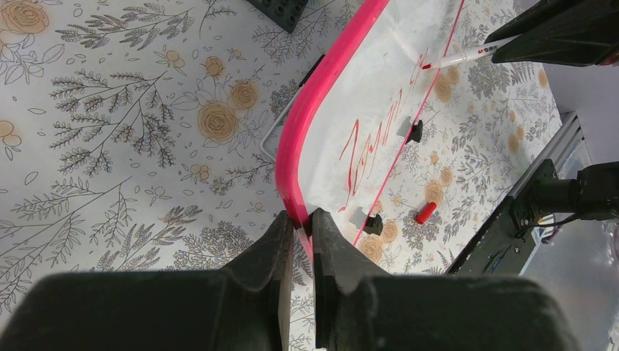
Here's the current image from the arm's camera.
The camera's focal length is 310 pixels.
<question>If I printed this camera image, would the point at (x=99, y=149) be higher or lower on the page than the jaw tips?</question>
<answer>Higher</answer>
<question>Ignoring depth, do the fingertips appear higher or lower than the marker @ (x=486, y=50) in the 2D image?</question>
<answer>Lower</answer>
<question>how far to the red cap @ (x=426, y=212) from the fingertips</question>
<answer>Approx. 34.1 cm</answer>
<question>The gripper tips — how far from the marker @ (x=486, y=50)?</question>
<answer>Approx. 22.2 cm</answer>
